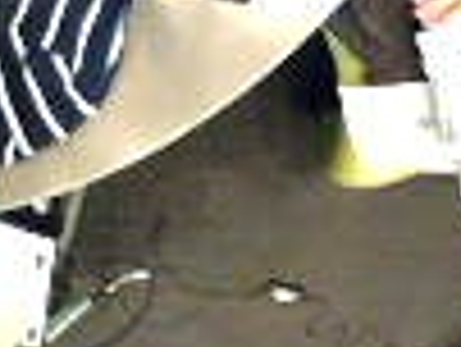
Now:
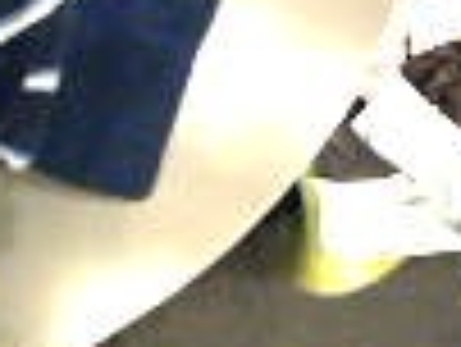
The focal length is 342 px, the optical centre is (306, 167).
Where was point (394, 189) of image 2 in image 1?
[424, 88]
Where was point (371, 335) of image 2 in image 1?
[400, 241]
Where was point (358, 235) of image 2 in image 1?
[385, 130]
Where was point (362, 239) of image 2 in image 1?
[389, 135]
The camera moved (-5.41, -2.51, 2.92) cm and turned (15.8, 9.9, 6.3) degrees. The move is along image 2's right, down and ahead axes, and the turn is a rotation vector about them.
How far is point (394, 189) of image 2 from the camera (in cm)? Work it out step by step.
In image 1: (424, 88)
Lens distortion: too large to triangulate
Depth by eye ≈ 53.8 cm
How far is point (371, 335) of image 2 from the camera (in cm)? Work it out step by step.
In image 1: (400, 241)
Lens distortion: too large to triangulate
Depth by eye ≈ 137.5 cm
